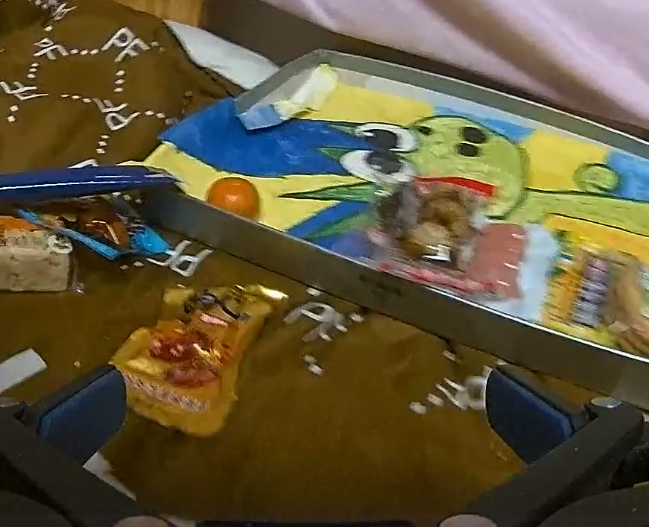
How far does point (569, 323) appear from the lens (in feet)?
0.890

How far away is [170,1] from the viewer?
0.504 metres

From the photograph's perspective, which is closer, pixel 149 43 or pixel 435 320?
pixel 435 320

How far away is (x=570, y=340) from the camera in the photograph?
24.7 cm

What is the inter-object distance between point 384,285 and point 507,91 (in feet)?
0.900

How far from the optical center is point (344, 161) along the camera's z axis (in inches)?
15.99

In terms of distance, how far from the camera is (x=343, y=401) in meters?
0.255

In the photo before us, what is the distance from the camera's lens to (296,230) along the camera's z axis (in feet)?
1.123

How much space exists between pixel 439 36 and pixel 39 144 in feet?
1.085

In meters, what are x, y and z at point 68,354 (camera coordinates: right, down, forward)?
(-0.122, 0.045, 0.245)

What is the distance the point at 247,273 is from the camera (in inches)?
12.32

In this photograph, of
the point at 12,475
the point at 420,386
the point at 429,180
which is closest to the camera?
the point at 12,475

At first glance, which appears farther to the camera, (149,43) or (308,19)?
(308,19)

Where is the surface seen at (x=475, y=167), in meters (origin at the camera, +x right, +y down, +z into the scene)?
(0.115, -0.072, 0.409)

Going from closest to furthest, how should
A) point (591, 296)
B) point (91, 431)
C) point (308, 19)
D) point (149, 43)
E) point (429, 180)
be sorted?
point (91, 431) < point (591, 296) < point (429, 180) < point (149, 43) < point (308, 19)

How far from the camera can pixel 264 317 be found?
0.920 ft

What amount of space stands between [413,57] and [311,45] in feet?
0.327

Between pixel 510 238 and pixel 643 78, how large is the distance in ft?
0.782

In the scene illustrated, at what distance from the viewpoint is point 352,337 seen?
0.288 metres

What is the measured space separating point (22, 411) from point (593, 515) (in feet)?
0.300

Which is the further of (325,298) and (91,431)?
(325,298)

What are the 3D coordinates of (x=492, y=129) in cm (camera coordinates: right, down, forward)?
(14.1, -11.1, 44.4)

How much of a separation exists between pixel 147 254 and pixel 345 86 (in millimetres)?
261
